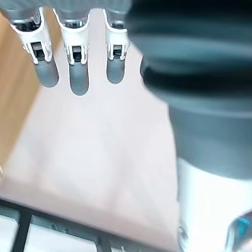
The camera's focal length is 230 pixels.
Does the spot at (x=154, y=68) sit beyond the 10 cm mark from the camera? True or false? False.
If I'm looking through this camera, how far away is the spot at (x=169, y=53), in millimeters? 55 mm.
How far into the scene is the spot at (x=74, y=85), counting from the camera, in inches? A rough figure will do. 6 in.
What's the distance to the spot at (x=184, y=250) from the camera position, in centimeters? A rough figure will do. 10 cm.
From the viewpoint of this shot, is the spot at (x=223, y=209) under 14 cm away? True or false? True.
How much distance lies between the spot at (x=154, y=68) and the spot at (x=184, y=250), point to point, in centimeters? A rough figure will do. 8 cm.
